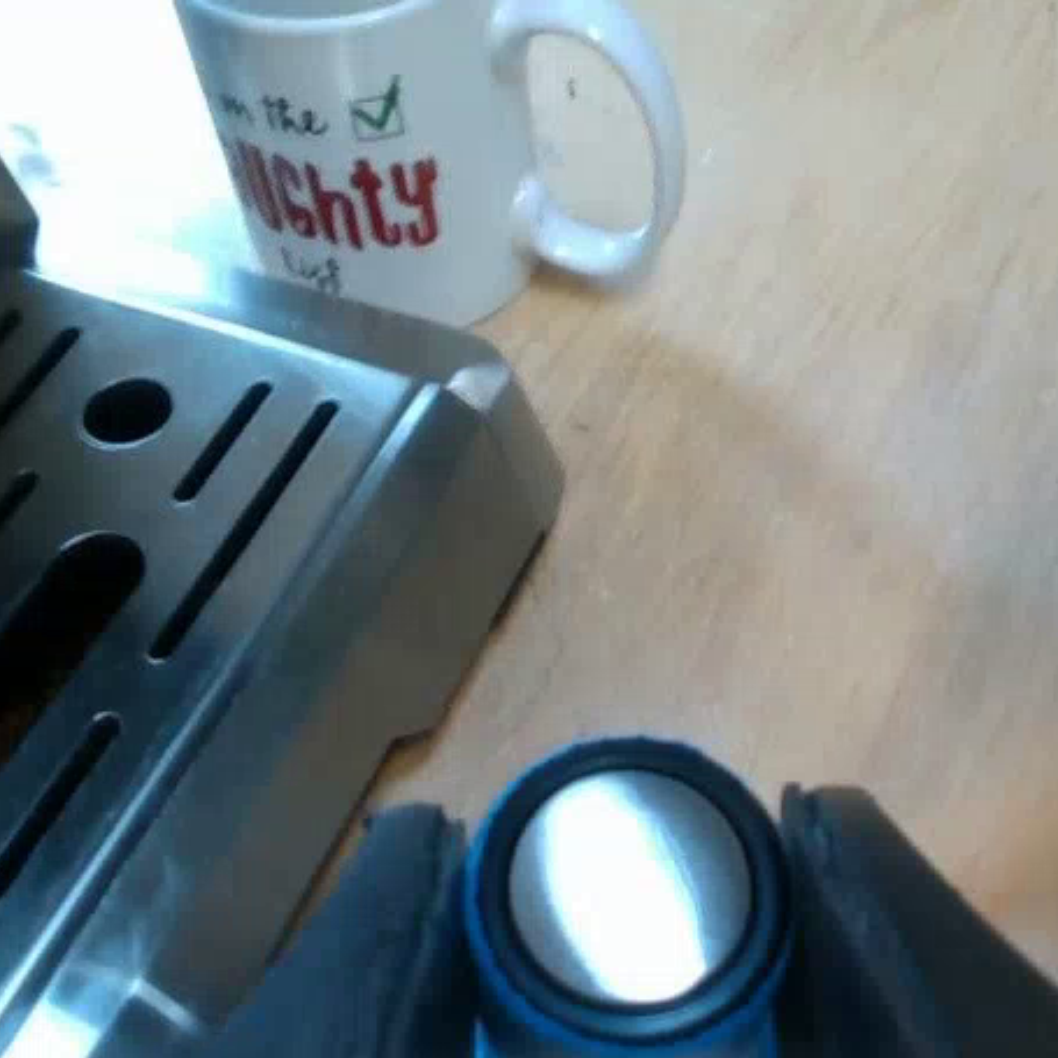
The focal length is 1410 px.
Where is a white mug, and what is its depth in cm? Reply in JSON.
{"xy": [391, 143], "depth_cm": 32.6}
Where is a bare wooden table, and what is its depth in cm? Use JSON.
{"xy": [935, 419], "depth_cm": 34.9}
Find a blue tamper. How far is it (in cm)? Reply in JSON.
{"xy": [610, 896], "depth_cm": 10.4}
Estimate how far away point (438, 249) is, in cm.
35.4
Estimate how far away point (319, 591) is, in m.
0.260
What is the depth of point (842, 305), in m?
0.375
